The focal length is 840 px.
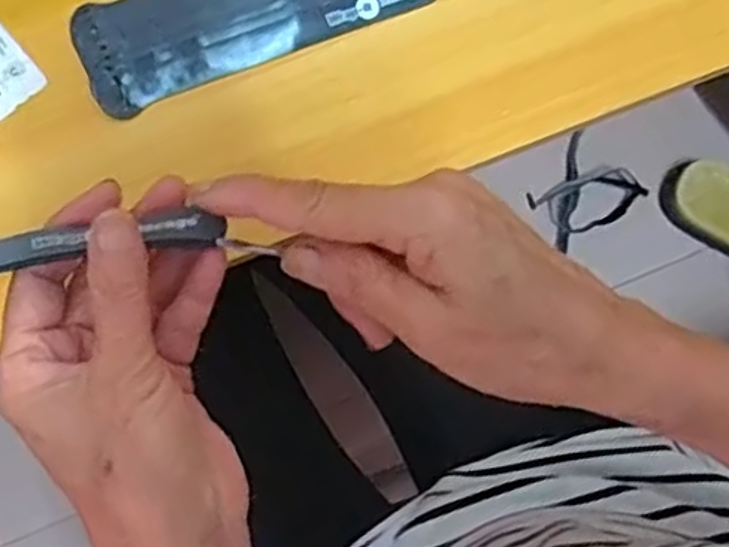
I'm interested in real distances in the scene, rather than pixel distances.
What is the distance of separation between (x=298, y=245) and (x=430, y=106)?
203 mm

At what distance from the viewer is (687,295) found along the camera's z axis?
1.010m

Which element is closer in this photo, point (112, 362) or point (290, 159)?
point (112, 362)

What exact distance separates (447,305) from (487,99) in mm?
235

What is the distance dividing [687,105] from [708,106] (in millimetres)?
23

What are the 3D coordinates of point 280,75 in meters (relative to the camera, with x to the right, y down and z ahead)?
(-0.046, -0.107, 0.444)

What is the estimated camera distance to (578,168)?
100.0 cm

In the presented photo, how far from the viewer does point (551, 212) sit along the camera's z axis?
976 millimetres

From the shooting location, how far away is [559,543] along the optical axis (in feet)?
1.224

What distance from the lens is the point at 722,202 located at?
0.960 metres

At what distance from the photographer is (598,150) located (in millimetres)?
994

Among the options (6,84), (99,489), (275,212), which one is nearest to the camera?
(99,489)

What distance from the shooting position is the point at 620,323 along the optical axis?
278mm

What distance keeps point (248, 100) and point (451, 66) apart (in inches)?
4.44

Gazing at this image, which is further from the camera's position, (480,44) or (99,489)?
(480,44)

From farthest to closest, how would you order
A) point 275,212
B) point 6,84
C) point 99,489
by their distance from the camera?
point 6,84, point 275,212, point 99,489

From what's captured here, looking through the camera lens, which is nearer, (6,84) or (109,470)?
(109,470)

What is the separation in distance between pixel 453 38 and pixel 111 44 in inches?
7.41

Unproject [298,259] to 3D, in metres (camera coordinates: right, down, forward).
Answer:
(-0.023, -0.005, 0.287)

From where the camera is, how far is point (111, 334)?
258 mm

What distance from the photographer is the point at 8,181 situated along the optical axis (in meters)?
0.435

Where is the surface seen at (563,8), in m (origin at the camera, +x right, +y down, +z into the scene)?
(0.110, -0.150, 0.483)
